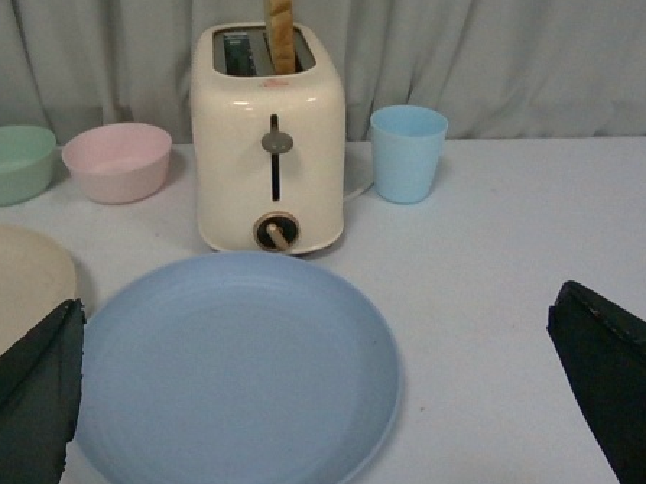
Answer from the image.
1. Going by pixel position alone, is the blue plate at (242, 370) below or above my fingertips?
Below.
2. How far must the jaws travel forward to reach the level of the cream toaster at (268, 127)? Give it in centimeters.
33.2 centimeters.
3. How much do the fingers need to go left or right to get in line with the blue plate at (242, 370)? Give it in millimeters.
Left by 13 millimeters.
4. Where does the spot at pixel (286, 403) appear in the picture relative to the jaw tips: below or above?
Below.
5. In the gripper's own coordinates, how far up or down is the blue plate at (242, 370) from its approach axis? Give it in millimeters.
Down by 259 millimeters.
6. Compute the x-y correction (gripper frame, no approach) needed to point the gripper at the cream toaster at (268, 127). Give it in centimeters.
Right by 0.7 centimeters and down by 12.4 centimeters.
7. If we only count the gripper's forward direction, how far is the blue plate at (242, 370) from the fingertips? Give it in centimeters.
21.1 centimeters.
